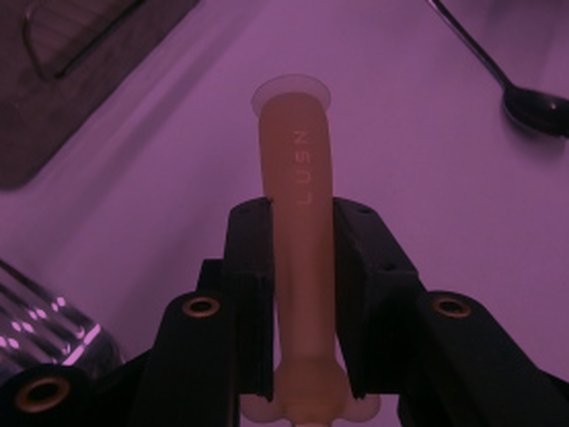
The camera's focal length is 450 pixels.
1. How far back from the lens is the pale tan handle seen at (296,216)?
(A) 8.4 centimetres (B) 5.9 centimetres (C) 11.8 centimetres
A
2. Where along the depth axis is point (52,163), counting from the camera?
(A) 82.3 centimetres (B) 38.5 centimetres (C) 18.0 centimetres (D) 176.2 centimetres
C
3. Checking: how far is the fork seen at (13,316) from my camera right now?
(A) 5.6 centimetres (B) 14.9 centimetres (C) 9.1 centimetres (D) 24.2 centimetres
B
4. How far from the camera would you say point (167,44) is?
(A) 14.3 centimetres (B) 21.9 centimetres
B
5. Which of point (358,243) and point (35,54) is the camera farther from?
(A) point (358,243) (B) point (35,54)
B
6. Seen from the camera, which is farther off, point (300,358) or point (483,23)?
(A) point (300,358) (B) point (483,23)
B
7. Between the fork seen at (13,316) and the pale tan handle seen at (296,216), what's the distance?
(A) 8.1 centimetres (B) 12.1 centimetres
B
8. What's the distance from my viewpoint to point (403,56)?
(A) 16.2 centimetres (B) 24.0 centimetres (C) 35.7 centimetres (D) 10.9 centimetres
B
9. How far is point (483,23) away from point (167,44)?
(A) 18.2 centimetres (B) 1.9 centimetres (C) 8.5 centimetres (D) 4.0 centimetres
A
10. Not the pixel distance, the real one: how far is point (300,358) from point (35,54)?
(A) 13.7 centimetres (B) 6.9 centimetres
A
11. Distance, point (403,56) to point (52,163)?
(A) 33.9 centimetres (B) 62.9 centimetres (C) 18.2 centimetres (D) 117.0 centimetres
C
